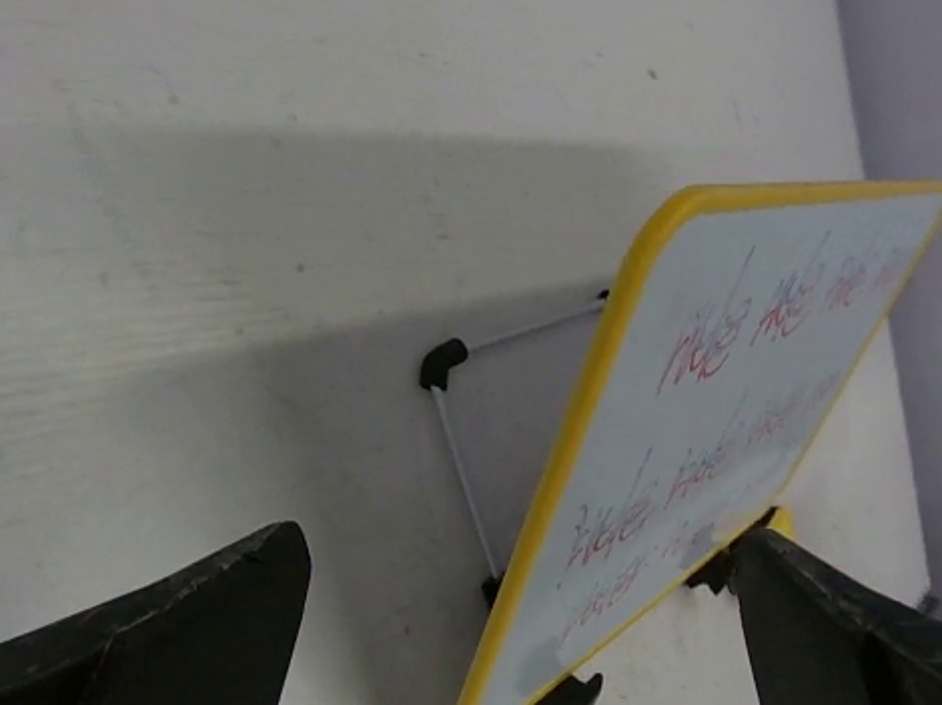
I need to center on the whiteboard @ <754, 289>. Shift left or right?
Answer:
I'm going with right.
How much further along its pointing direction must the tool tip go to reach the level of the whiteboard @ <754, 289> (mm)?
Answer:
Roughly 113 mm.
